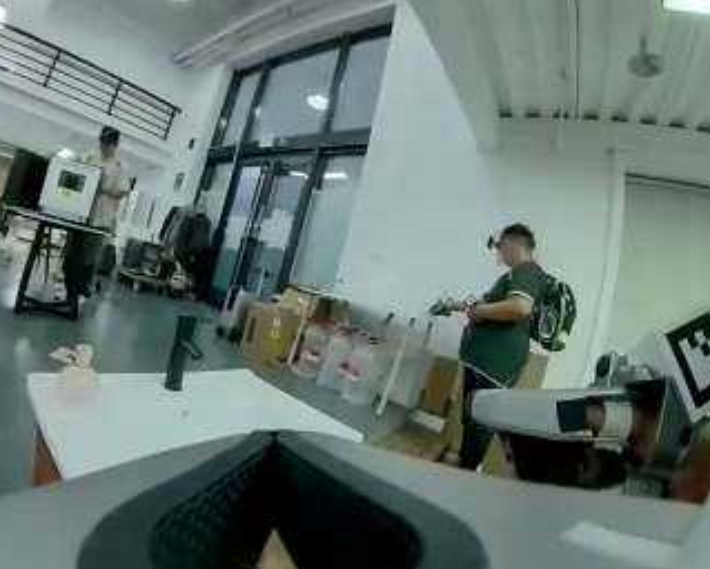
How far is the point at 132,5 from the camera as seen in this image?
13.161ft

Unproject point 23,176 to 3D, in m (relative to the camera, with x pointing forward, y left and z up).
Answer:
(1.676, 2.456, 0.836)

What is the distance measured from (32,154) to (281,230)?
299.2 centimetres

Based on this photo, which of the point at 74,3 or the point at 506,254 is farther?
the point at 74,3

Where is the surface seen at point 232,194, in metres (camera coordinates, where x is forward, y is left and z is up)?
(4.822, 1.849, 1.413)

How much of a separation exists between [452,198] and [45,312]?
3.564m

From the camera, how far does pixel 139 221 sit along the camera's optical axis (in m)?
5.382

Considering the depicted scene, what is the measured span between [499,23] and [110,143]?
10.461 ft

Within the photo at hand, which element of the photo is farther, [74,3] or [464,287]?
[74,3]

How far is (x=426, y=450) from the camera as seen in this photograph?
218.6 centimetres

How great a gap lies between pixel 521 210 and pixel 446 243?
2.266ft

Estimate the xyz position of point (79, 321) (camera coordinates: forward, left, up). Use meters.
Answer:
(2.003, 2.081, -0.309)

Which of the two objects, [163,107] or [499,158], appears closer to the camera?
[499,158]

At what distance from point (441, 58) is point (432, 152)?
1252 mm

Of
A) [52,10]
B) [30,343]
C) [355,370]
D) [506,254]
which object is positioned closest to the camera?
[30,343]

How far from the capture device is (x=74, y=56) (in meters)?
3.613

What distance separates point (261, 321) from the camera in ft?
9.392

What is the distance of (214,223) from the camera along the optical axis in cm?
489.2

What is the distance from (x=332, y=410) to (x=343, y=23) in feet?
15.955

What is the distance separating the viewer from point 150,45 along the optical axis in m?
4.743

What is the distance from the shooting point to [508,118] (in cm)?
285.0

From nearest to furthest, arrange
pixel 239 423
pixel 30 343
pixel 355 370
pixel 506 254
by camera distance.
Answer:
pixel 239 423
pixel 30 343
pixel 506 254
pixel 355 370

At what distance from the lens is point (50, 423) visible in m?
0.356
